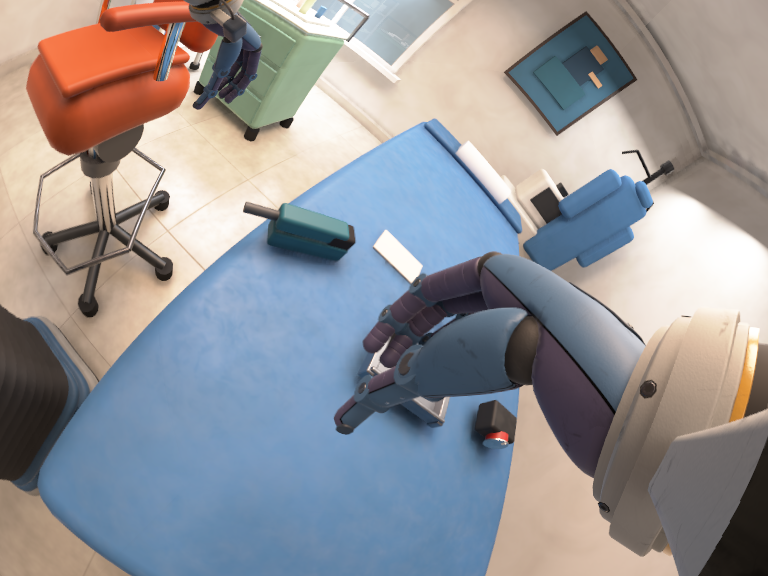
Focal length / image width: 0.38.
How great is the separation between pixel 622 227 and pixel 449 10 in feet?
7.66

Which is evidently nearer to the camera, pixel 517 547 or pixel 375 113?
pixel 517 547

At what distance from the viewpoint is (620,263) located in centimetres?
191.5

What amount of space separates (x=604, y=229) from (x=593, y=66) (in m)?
1.49

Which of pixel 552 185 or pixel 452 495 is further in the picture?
pixel 552 185

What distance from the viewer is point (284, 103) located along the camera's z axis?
156.4 cm

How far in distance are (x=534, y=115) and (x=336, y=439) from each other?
2.92 m

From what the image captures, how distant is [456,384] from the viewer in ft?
0.32

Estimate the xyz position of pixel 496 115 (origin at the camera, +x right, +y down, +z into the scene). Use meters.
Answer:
(1.066, -1.635, 2.262)

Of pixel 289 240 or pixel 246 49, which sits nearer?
pixel 246 49

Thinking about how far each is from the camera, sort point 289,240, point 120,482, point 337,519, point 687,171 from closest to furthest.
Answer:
point 120,482, point 337,519, point 289,240, point 687,171

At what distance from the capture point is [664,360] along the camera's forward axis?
0.04 m

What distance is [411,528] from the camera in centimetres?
46.6

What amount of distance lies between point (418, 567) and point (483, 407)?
0.46 meters

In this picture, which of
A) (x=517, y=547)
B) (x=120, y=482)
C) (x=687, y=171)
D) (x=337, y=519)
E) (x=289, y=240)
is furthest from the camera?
(x=687, y=171)

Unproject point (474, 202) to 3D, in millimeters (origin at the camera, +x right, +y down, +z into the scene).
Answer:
(507, -479, 1518)

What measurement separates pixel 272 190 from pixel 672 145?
143.45 inches

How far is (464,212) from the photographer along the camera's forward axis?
1341 millimetres

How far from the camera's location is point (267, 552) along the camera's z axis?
0.972ft

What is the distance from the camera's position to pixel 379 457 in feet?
1.68

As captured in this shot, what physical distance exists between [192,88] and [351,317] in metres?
2.20

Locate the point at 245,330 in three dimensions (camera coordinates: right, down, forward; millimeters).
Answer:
(-243, 75, 464)

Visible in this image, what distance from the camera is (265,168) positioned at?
5.282 ft
